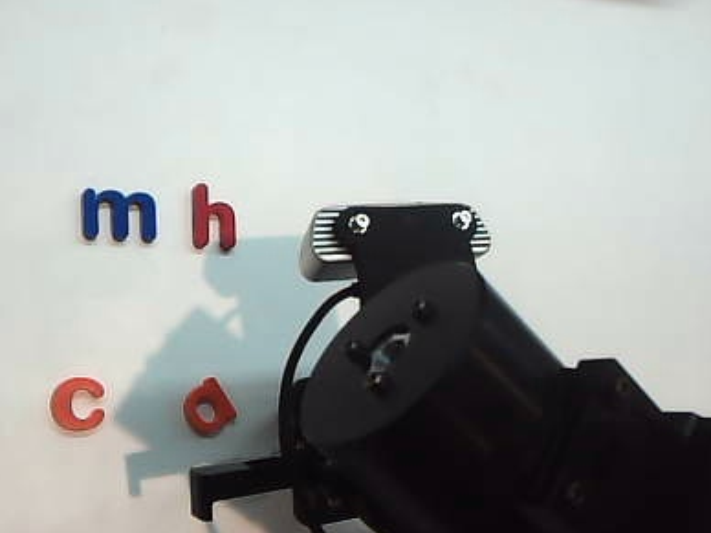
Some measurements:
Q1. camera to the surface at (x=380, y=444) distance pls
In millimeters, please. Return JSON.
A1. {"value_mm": 186}

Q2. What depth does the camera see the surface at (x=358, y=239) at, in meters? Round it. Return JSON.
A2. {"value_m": 0.31}

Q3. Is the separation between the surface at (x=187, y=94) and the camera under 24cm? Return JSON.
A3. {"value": false}

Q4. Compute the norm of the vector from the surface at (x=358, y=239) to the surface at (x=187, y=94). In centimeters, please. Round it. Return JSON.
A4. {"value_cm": 16}

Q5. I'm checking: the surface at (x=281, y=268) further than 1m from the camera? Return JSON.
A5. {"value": false}

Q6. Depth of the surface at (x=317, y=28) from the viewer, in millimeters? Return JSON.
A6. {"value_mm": 466}

